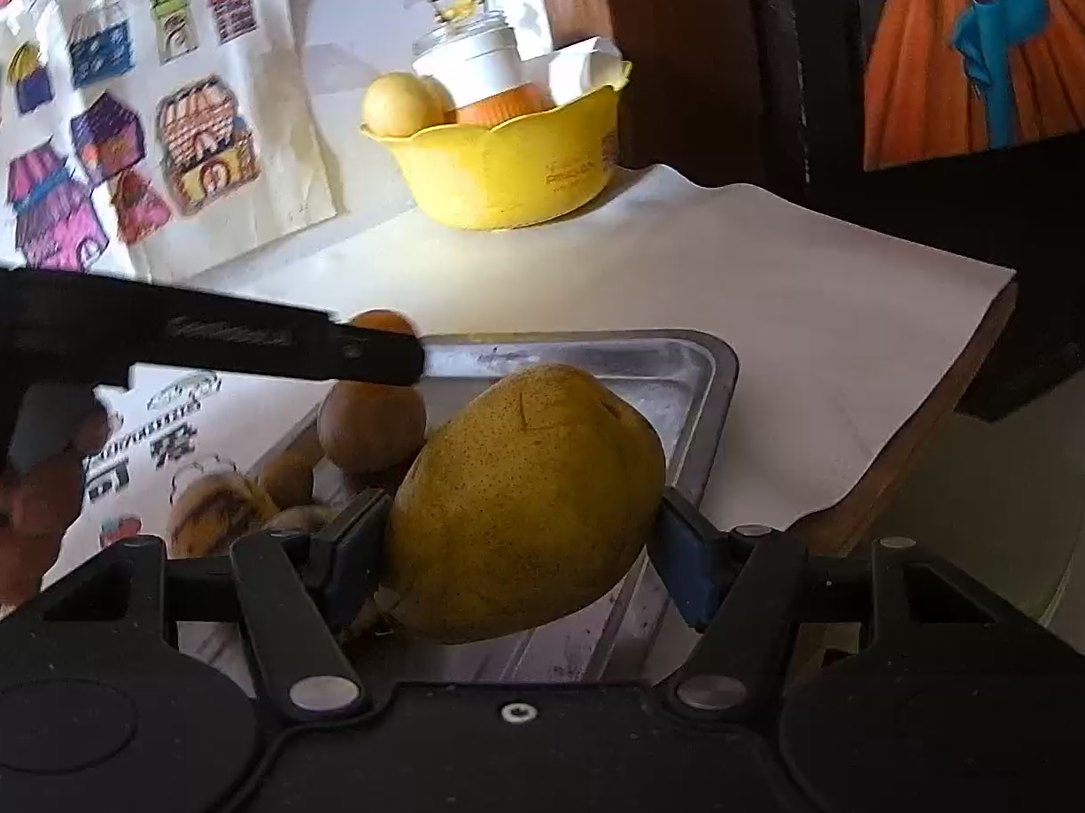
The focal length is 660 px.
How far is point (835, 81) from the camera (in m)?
0.648
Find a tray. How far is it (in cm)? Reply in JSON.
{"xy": [677, 377], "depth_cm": 28.3}
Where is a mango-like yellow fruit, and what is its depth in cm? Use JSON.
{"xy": [529, 501], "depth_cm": 11.1}
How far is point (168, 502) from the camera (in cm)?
29.8
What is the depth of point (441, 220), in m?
0.520
